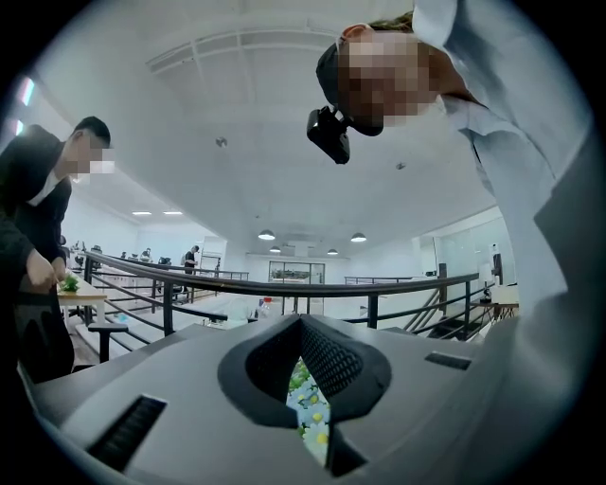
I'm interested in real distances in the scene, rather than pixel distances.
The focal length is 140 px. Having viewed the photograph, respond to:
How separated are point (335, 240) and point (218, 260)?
540.1 cm

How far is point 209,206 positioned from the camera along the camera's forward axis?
327.9cm

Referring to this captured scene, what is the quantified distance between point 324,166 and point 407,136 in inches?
75.99

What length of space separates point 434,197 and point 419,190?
500mm

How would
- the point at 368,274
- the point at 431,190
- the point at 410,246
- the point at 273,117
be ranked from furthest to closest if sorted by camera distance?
the point at 368,274, the point at 410,246, the point at 431,190, the point at 273,117

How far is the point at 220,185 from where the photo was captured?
11.061ft

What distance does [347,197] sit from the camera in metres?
4.36

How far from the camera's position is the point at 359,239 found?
474.4cm

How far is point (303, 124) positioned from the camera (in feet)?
7.09

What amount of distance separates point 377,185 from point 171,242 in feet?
24.94

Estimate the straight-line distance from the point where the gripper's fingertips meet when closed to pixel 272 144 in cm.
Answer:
334.1

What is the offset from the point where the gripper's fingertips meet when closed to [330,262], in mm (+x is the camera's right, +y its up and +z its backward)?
(1361, -934, -7153)

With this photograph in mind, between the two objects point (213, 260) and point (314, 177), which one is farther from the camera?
point (213, 260)

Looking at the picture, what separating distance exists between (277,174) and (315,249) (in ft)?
14.18

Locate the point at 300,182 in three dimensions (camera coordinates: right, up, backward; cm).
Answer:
(-10.4, 171.7, -381.1)

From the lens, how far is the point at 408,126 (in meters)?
1.84

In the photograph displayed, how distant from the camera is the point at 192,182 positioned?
2.45 m

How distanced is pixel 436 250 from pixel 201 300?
8.02m

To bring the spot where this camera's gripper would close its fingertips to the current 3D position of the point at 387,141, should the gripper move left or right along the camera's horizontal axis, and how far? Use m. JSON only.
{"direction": "right", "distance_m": 1.667}

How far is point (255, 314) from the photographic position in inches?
297.21

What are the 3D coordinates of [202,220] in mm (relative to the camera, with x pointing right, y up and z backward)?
(-2571, 594, -3140)

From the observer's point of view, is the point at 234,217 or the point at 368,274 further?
the point at 368,274

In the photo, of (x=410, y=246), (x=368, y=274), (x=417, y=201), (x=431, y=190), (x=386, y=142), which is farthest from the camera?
(x=368, y=274)

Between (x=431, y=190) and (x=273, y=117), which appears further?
(x=431, y=190)

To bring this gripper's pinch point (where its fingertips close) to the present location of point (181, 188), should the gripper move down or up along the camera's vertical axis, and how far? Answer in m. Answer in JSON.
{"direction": "up", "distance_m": 1.136}

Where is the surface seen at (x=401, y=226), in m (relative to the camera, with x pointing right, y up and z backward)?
(3.155, 0.548, -4.101)

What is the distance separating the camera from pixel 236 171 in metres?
3.32
